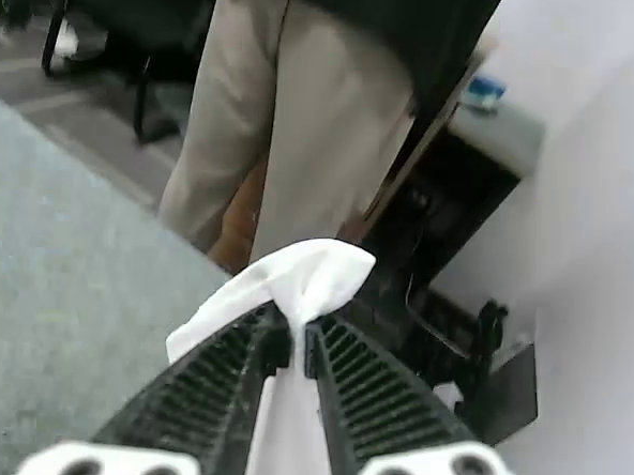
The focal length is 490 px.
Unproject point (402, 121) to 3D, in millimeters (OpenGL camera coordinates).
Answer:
(118, 161, -672)

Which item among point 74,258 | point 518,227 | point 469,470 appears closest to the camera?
point 469,470

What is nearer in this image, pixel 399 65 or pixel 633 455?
pixel 399 65

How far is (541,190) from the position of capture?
4.313 feet

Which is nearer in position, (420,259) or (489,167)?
(489,167)

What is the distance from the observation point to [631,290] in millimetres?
996

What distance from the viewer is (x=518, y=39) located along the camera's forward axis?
4.007 feet

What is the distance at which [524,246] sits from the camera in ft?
4.548

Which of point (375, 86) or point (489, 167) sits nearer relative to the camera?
point (375, 86)

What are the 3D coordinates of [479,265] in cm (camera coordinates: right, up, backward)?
(49.6, -8.7, -148.7)

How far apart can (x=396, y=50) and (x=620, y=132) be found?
2.772 ft

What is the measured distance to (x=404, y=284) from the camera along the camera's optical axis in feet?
5.074

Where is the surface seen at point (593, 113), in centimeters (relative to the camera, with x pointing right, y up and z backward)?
(68.4, 30.6, -119.8)

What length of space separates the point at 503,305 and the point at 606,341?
0.514 m

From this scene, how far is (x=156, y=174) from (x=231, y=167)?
0.760 meters

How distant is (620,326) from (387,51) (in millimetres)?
755

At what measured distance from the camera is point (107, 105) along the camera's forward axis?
5.363 ft

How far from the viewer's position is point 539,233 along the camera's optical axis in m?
1.347

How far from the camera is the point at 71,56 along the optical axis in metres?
1.648

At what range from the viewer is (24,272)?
0.437 m

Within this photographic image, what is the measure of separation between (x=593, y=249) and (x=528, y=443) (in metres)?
0.518

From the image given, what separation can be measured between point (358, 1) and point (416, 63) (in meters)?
0.104

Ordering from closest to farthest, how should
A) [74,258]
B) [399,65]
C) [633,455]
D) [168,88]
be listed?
[74,258], [399,65], [633,455], [168,88]
